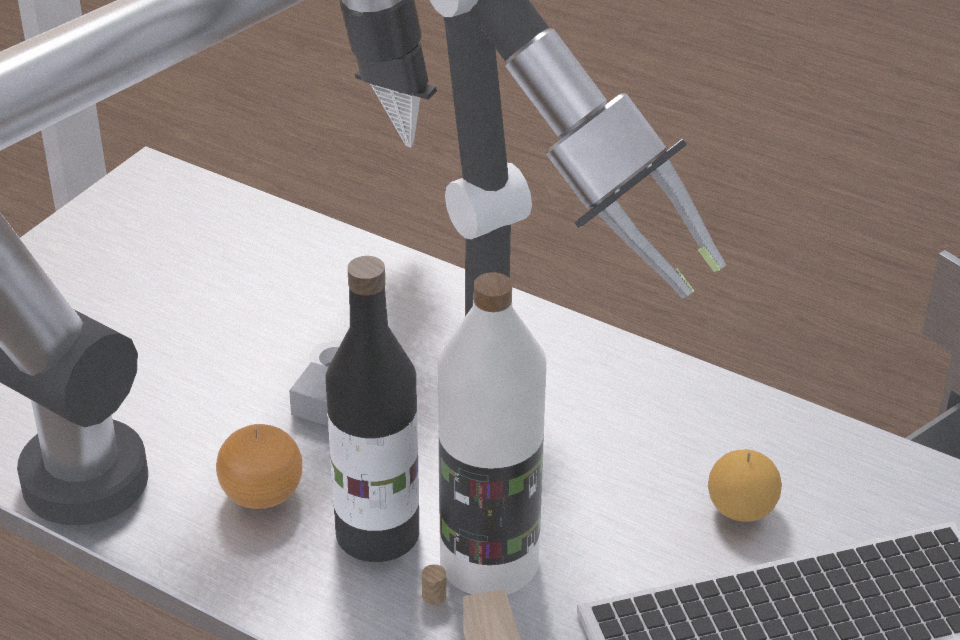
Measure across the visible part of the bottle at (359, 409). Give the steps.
Actual size ≈ 7.4 cm
Edge pixels: (327, 411), (416, 406)
Size in the image = √((416 - 327)² + (411 - 406)²) = 89 px
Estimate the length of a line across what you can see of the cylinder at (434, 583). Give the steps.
Actual size ≈ 3.5 cm
Edge pixels: (434, 564), (434, 604)
Size in the image = 604 - 564 = 40 px
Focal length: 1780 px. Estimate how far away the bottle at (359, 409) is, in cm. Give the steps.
Depth = focal length × actual size / size in the image = 1780 × 7.4 / 89 = 148.0 cm
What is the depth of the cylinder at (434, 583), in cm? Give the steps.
Depth = focal length × actual size / size in the image = 1780 × 3.5 / 40 = 155.8 cm
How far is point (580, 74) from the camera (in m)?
1.370
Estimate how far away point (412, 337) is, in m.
1.821
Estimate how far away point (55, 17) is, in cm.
262.7
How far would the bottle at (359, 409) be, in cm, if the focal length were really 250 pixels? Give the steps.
Depth = focal length × actual size / size in the image = 250 × 7.4 / 89 = 20.8 cm
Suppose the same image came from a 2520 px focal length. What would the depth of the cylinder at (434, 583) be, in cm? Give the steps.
Depth = focal length × actual size / size in the image = 2520 × 3.5 / 40 = 220.5 cm
